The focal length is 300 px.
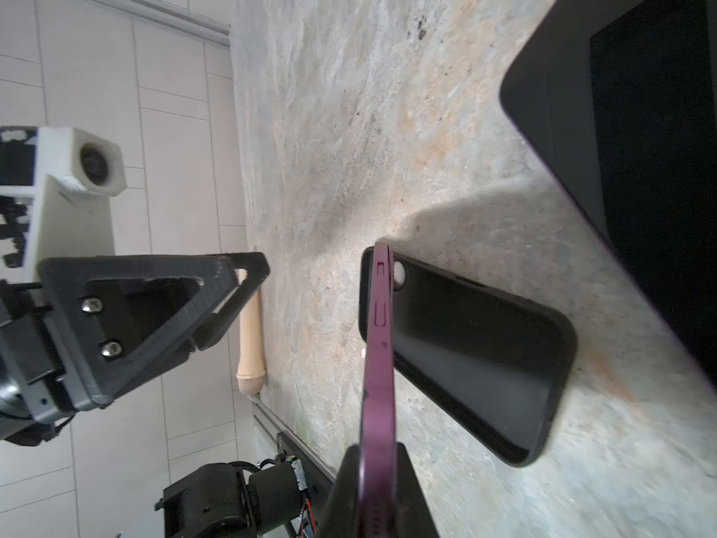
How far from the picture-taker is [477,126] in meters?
0.16

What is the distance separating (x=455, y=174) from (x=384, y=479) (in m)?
0.15

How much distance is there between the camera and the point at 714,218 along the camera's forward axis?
0.08m

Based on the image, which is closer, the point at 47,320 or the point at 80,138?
the point at 47,320

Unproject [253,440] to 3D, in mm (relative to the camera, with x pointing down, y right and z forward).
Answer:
(351, -227, 645)

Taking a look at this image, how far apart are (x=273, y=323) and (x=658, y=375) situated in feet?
1.53

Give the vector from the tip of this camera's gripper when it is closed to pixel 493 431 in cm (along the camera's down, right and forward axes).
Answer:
(2.2, 6.8, 5.9)

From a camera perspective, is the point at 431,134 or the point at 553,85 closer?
the point at 553,85

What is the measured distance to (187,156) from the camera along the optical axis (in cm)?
65.1

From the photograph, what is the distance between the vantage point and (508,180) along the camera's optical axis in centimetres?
14.4

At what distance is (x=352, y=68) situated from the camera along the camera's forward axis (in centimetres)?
25.9

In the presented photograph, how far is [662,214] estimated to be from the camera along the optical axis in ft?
0.30

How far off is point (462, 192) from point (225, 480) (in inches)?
14.65

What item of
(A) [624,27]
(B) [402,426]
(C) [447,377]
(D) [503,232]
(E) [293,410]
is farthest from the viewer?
(E) [293,410]

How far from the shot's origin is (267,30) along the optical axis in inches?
17.49

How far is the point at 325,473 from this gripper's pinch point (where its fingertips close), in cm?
29.3

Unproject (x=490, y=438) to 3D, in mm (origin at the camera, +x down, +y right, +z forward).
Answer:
(83, 69, 149)

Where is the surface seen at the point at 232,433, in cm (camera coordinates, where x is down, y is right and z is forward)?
(32.6, -26.4, 62.7)

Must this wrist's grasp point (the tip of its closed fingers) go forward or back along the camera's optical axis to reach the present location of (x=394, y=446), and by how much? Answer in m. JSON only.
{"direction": "back", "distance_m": 0.029}

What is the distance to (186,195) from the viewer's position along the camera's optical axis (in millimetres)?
641

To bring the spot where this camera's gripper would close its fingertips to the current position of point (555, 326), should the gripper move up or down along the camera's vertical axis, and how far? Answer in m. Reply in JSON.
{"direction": "up", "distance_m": 0.035}

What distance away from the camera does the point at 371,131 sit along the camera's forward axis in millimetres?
240

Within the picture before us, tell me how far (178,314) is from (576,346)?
17.9cm

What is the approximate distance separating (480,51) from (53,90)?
732 mm

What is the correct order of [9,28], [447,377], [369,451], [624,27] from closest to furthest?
[369,451], [624,27], [447,377], [9,28]

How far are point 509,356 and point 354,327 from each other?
153mm

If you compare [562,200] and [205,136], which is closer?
[562,200]
